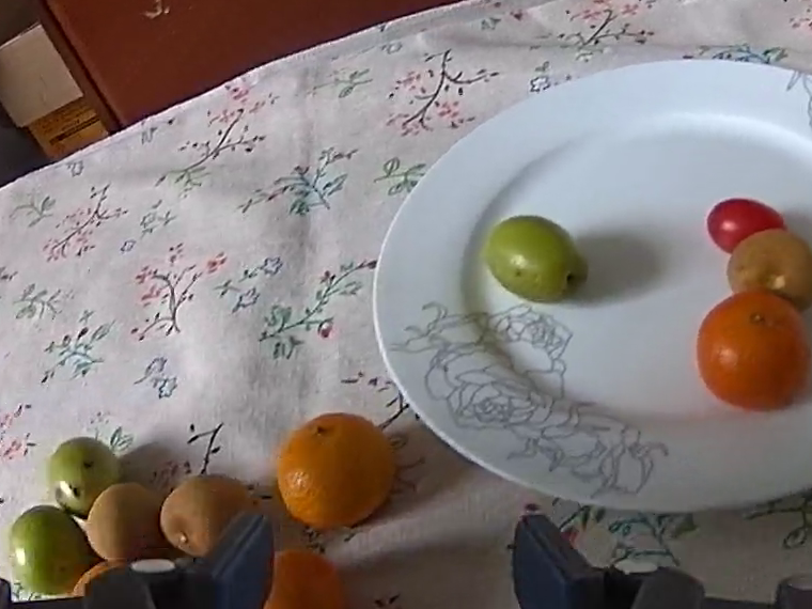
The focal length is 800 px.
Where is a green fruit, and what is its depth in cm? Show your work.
Position in the image: (532, 255)
Opposite edges: (498, 223), (569, 294)
Span in the image = √((569 - 498)² + (294 - 223)²) = 100 px
Actual span ≈ 3.3 cm
Depth = focal length × actual span / span in the image = 800 × 3.3 / 100 = 26.4 cm
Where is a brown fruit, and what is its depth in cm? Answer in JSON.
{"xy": [199, 511], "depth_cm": 22.7}
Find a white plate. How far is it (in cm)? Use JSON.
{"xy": [586, 400], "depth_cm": 22.7}
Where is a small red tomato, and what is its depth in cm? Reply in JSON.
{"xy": [733, 221], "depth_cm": 23.2}
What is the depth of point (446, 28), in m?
0.40
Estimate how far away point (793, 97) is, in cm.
26.9
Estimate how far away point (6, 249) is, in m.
0.43
